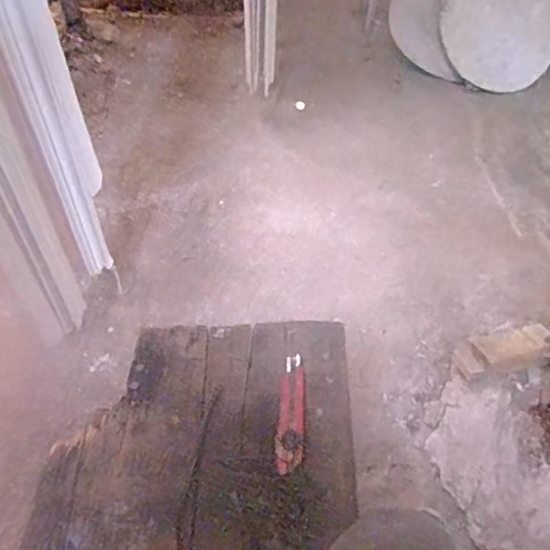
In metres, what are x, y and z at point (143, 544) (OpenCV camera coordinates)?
(-0.140, 0.285, 0.578)

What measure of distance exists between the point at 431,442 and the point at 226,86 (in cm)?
144.6

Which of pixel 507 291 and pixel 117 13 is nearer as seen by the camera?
pixel 507 291

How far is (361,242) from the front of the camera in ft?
4.990

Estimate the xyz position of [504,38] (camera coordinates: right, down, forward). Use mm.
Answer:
(807, -832, 1918)

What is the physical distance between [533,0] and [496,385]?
1511 millimetres

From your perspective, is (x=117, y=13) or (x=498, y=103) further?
(x=117, y=13)

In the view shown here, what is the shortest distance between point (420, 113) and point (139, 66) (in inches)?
40.99

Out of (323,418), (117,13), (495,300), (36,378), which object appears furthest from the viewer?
(117,13)

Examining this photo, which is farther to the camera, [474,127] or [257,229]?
[474,127]

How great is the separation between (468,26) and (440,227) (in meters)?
0.822

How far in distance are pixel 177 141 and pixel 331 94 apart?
2.067ft

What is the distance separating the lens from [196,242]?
4.891 ft

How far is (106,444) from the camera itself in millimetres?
642

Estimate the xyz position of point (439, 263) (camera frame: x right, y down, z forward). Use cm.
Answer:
(43.8, -3.1, 145.4)

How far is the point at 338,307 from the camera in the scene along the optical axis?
1.369 metres

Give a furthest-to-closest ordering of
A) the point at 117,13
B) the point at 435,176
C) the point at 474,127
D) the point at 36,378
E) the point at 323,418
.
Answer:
1. the point at 117,13
2. the point at 474,127
3. the point at 435,176
4. the point at 36,378
5. the point at 323,418

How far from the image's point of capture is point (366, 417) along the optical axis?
1.188 m

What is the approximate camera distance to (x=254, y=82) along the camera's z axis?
169.8 centimetres

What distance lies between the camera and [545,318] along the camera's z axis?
1309 mm

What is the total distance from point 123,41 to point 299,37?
711 mm

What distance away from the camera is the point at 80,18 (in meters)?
2.162

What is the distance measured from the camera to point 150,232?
149.9cm
